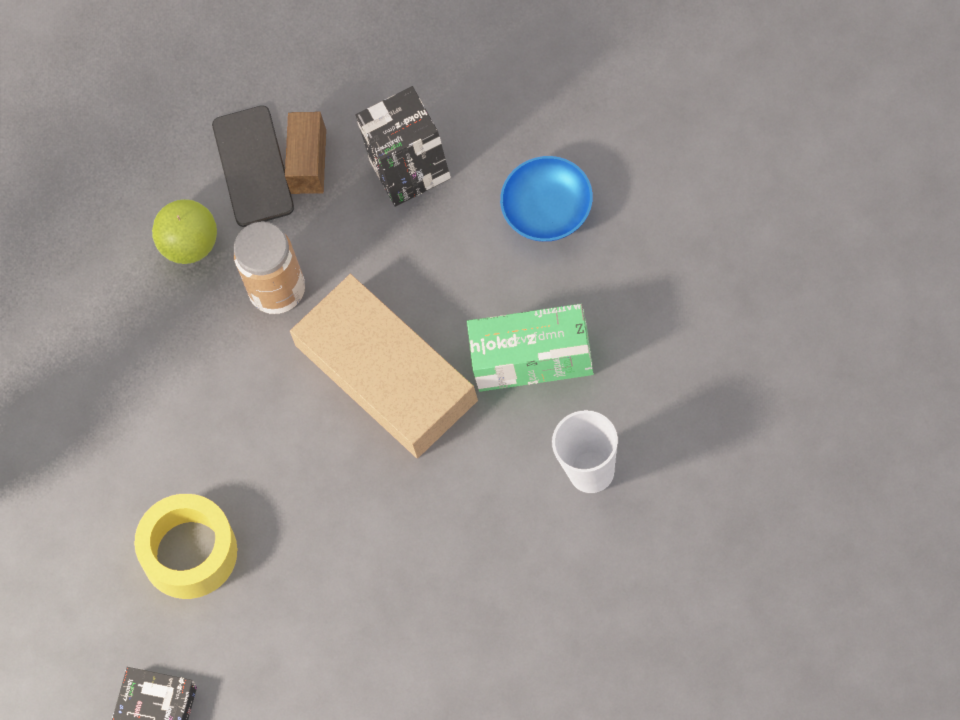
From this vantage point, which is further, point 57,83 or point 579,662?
point 57,83

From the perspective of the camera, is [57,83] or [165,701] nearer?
[165,701]

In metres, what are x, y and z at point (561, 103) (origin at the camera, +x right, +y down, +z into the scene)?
(0.097, -0.306, 4.909)

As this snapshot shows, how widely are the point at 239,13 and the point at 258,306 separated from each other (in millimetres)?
395

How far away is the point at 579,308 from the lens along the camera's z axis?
186.38 inches

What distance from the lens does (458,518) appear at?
472.8 centimetres

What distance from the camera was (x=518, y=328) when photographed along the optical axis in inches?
186.33

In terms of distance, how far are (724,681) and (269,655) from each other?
519 mm

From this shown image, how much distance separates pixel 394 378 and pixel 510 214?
0.254 metres

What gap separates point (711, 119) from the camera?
4881 millimetres

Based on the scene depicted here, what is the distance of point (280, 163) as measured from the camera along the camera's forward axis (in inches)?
193.28

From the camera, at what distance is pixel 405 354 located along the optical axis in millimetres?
4758

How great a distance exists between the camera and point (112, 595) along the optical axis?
4.737m

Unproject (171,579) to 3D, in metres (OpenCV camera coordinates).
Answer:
(-0.351, 0.250, 4.685)

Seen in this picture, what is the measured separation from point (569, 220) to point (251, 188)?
1.258 feet

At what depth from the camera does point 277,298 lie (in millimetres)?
4800

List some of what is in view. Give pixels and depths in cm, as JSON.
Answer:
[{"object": "bowl", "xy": [546, 198], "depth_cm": 486.1}, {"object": "block", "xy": [305, 152], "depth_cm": 486.1}]
